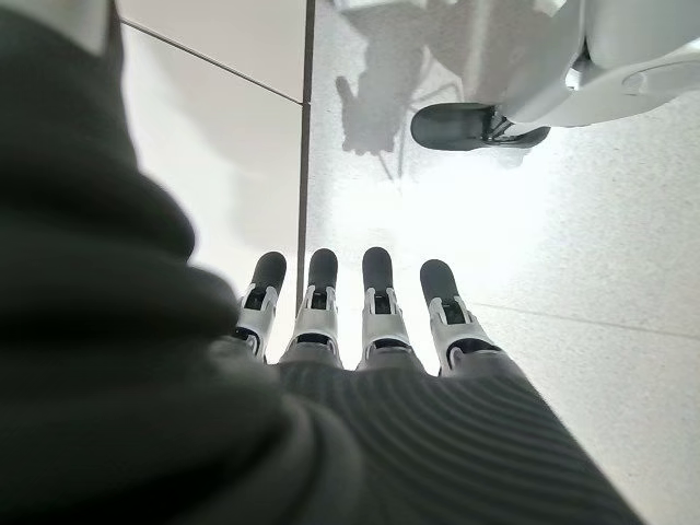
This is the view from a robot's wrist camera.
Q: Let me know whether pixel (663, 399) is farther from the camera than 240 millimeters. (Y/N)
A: Y
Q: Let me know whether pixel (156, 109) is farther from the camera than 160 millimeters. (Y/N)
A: Y
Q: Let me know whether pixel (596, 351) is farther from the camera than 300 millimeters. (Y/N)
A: Y
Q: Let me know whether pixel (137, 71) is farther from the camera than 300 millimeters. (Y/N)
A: N
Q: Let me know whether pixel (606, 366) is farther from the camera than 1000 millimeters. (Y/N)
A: N
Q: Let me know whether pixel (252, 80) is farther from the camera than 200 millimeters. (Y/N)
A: Y
